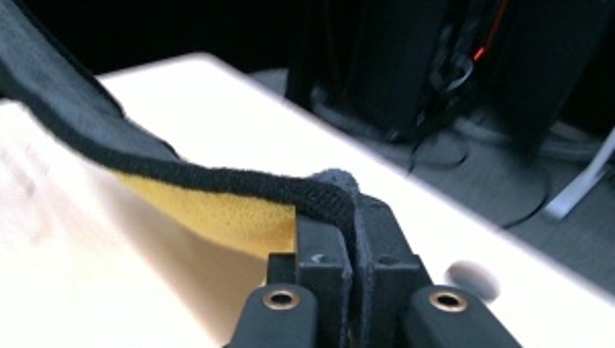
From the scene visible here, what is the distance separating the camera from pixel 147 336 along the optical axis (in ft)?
1.055

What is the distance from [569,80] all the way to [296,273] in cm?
169.9

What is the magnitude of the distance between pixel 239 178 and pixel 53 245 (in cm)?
34.6

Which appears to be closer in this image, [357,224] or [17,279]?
[357,224]

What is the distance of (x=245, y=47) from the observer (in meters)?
1.616

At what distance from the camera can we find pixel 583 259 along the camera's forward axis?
1.514 metres

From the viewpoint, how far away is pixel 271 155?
529 mm

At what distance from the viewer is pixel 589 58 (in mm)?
1427

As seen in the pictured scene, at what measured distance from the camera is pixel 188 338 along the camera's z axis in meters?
0.324

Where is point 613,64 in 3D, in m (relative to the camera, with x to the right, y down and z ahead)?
(1.307, -0.467, 1.939)

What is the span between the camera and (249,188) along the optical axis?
0.107m

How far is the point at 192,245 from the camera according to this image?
400 mm

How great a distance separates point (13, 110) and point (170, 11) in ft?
2.983

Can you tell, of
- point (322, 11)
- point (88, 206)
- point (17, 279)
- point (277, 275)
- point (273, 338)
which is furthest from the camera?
point (322, 11)

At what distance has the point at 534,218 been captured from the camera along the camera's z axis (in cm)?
165.3

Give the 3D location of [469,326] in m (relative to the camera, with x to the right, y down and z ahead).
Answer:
(0.023, 0.022, 0.062)

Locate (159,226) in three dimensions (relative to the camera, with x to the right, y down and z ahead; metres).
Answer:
(-0.140, 0.051, 0.414)

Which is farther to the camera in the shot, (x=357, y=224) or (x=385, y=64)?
(x=385, y=64)

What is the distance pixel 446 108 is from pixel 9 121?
5.670 feet

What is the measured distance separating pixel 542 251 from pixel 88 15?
158.8 centimetres

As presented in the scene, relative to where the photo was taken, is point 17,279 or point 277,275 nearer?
point 277,275

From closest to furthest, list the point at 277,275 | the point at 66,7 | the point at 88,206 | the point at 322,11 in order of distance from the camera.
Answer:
the point at 277,275 → the point at 88,206 → the point at 66,7 → the point at 322,11

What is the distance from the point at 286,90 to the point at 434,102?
0.635m
